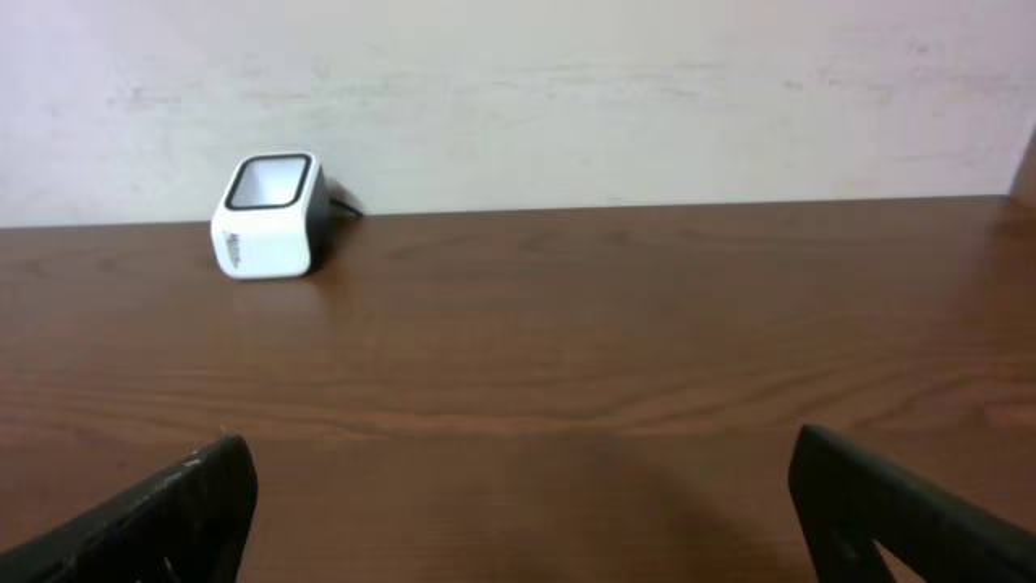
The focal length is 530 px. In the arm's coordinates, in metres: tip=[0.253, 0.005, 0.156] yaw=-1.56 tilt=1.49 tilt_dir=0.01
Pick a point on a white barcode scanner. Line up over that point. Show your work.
White barcode scanner: at (271, 219)
Spot straight below the gripper: below the image
Error right in the image: about -0.225 m
Error up in the image: about 0.375 m
Image right, in the arm's axes = (cos(yaw), sin(yaw)) = (cos(-1.56), sin(-1.56)) = (0.011, -1.000)
Image up, in the arm's axes = (-sin(yaw), cos(yaw)) = (1.000, 0.011)
Move = error right * image right + error up * image up = -0.225 * (0.011, -1.000) + 0.375 * (1.000, 0.011) = (0.373, 0.229) m
Goal = tip + move = (0.253, 0.005) + (0.373, 0.229) = (0.626, 0.234) m
Length of the move = sqrt(0.373^2 + 0.229^2) = 0.438 m
Lined up before the move (within 0.02 m)? 0.438 >= 0.02, so no
